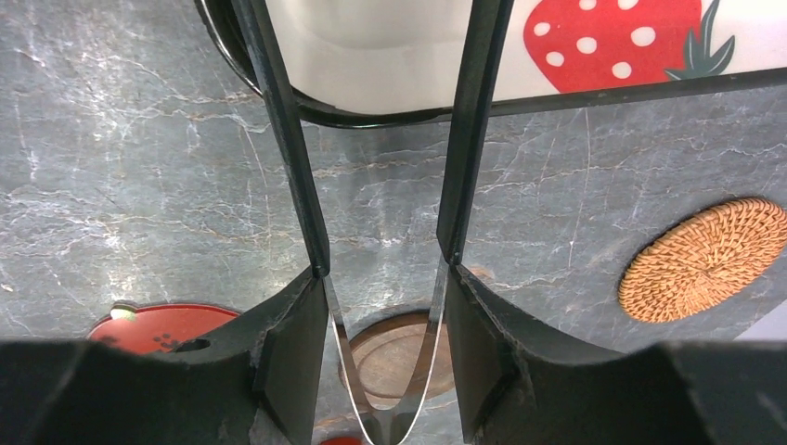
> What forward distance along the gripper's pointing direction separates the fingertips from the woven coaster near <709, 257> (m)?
0.048 meters.
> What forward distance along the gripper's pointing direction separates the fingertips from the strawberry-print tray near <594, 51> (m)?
0.055 meters.
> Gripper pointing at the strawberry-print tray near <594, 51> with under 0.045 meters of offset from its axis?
No.
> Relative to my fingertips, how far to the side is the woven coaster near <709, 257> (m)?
Right: 0.185 meters.
